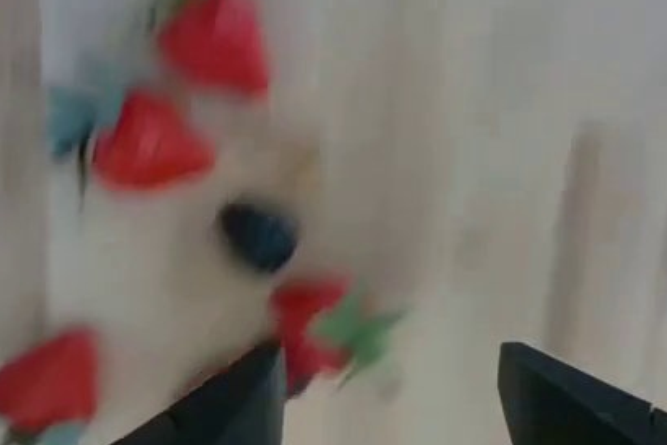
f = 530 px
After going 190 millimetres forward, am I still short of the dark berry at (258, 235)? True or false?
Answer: False.
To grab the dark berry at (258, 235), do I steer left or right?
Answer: Left, that's it.
